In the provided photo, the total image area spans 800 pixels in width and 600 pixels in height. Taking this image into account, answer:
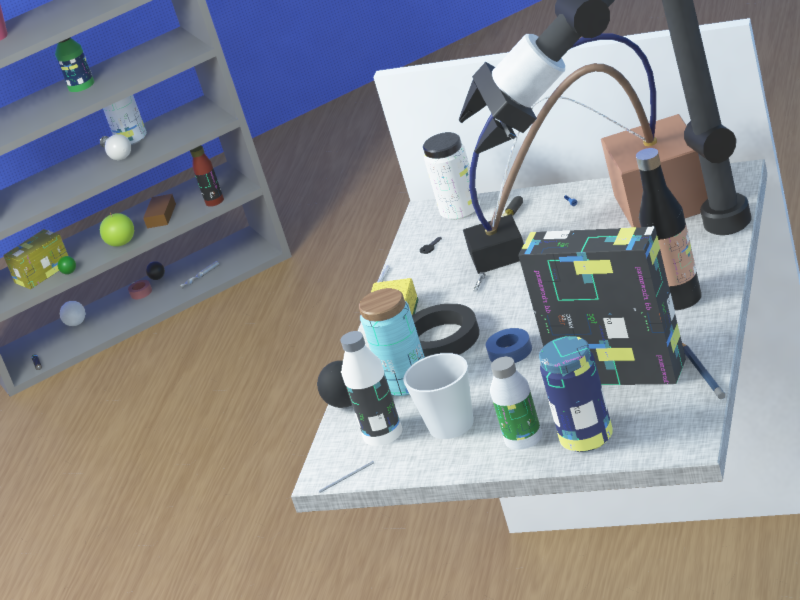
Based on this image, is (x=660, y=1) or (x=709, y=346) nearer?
(x=709, y=346)

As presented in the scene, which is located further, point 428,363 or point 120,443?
point 120,443

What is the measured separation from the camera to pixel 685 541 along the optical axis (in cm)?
363.1

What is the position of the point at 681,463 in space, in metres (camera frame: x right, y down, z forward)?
(0.346, 0.201, 2.634)

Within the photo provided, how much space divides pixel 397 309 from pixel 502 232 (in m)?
0.34

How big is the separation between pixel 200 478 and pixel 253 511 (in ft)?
0.61

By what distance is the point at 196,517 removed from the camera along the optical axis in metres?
4.07

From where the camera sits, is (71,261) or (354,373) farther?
(71,261)

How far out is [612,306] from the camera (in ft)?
8.99

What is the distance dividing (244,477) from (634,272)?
160.5cm

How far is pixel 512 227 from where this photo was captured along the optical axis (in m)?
3.15

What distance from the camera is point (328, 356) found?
14.542ft

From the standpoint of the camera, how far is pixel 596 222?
125.23 inches

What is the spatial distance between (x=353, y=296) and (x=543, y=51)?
6.154ft

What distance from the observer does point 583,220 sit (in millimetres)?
3196

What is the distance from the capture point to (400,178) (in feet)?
16.45

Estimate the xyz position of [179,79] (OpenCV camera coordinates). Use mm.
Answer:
(-541, -541, 5257)

